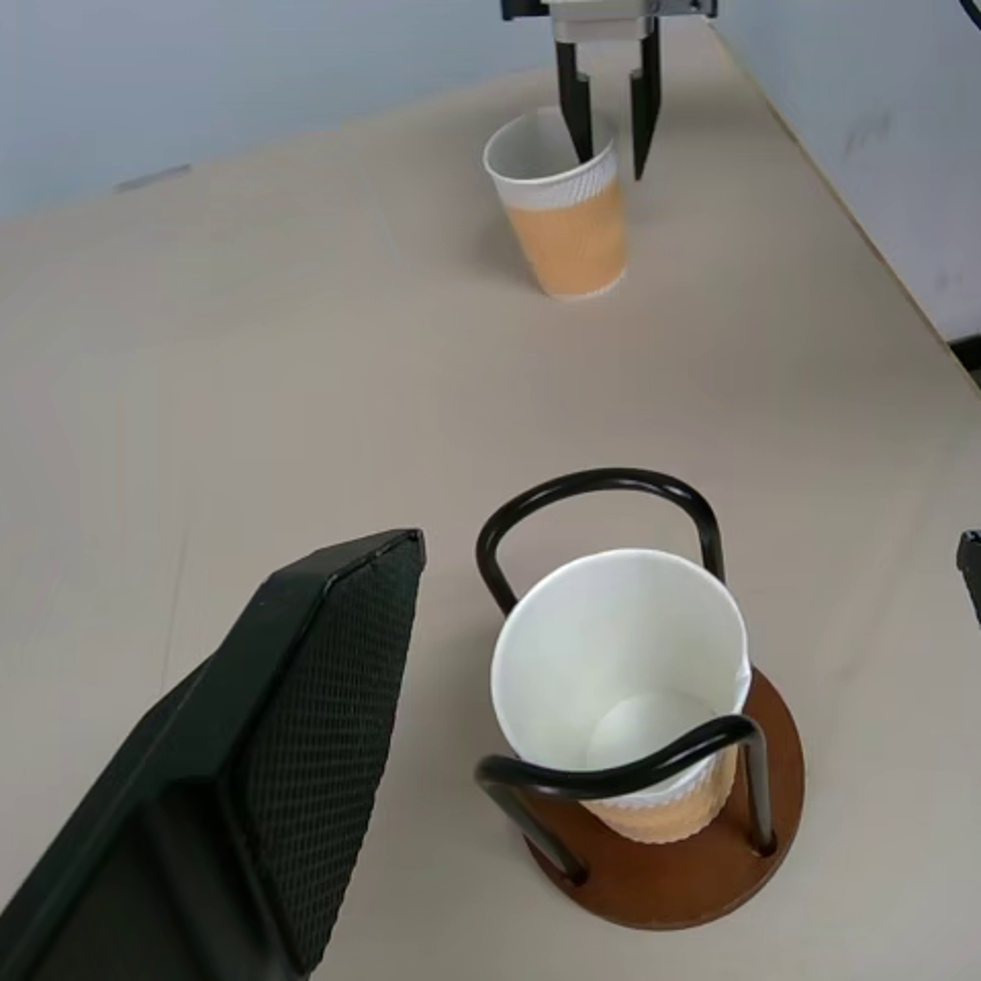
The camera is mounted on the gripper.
Prompt: the paper cup at (565, 209), width
Round it. Tell me briefly.
Response: Roughly 0.06 meters.

Prompt: Longest visible extent of the paper cup at (565, 209)? Round it. Tell me briefly.
Response: 0.11 meters.

Prompt: From where this photo was taken, how far away is the paper cup at (565, 209)? Round it. Tell me briefly.
Response: Its depth is about 0.41 meters.

